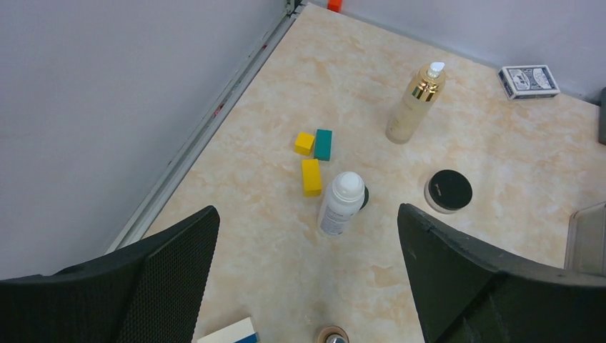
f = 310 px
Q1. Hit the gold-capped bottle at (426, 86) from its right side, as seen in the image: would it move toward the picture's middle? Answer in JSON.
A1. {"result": "yes"}

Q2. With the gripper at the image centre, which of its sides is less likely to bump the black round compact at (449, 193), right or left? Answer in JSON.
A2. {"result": "left"}

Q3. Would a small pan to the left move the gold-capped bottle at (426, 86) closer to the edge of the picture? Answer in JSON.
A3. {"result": "yes"}

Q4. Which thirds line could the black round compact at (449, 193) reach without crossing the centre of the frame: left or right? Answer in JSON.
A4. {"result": "right"}

